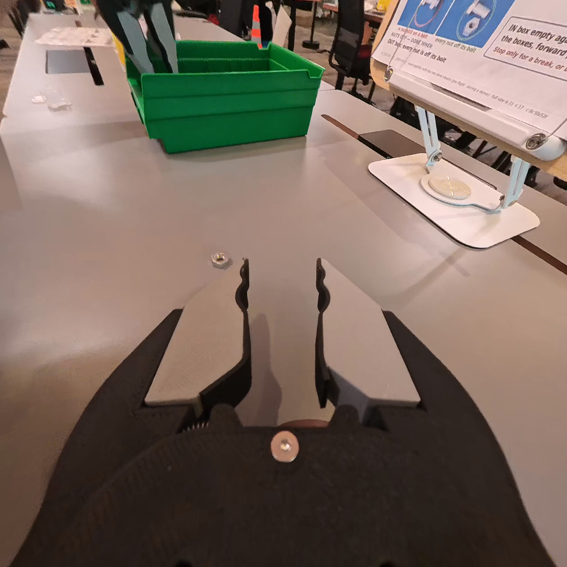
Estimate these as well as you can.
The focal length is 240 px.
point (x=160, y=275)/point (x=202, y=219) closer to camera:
Point (x=160, y=275).
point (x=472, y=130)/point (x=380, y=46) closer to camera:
Point (x=472, y=130).
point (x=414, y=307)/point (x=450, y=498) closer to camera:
Point (x=450, y=498).
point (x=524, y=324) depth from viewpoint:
23.7 centimeters.
